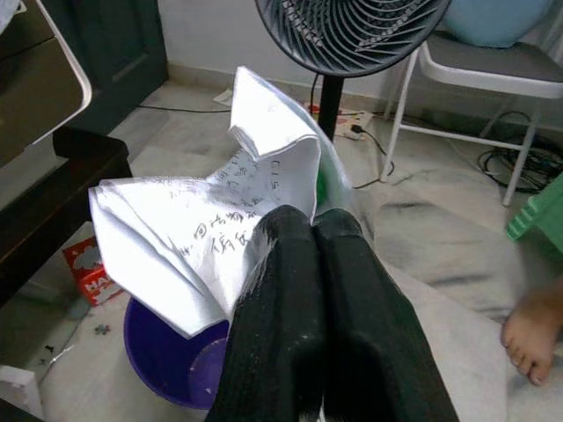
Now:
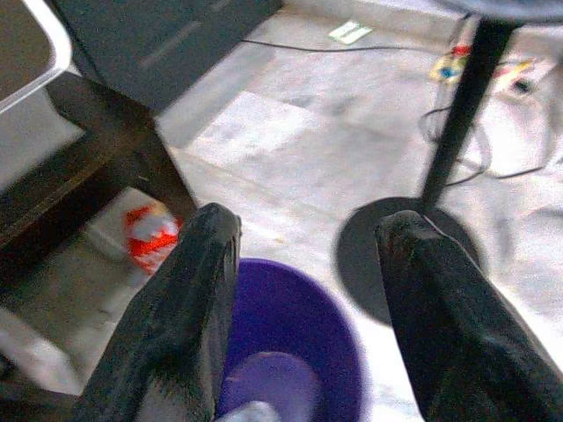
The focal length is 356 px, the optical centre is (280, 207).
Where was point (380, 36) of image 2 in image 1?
hidden
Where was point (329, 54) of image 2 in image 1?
[216, 113]
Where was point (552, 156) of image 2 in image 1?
[384, 171]
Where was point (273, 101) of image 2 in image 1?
[176, 152]
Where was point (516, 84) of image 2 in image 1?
[352, 128]
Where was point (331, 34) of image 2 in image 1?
[214, 99]
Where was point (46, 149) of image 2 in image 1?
[47, 172]
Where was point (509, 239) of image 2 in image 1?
[372, 225]
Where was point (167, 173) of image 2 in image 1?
hidden
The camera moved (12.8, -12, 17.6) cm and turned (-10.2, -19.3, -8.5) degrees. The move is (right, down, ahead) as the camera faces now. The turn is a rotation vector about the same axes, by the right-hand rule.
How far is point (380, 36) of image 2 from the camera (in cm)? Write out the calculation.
Match in image 1: hidden, so can't triangulate
Depth by eye: about 113.0 cm
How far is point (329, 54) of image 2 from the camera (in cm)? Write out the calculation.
Match in image 1: (216, 113)
Lens distortion: small
With the camera's turn undone = (216, 113) rotated by (10.2, 19.3, 8.5) degrees = (358, 40)
Shift in x = 358 - 329 = 29 px
Pixels from centre = 358 - 280 = 78 px
Depth = (focal length * move right - pixels from centre * move ahead) / shift = (356 * 12.8 - 78 * 17.6) / 29 = (4556.8 - 1372.8) / 29 = 3184 / 29 = 109.8 cm
